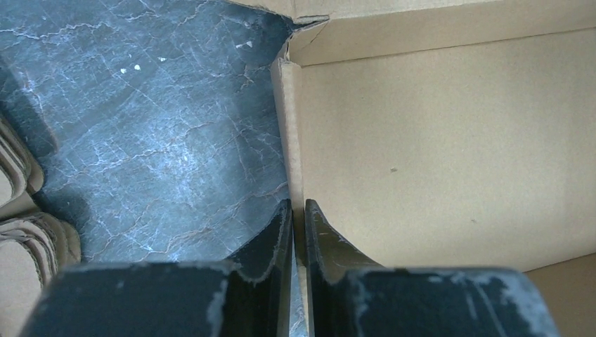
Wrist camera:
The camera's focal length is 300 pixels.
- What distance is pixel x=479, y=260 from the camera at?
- 22.7 cm
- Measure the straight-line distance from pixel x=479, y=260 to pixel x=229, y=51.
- 22.7 cm
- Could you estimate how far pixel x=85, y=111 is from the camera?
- 16.0 cm
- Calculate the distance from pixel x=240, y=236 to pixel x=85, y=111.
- 10.9 cm
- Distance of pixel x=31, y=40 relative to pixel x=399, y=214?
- 22.8 cm
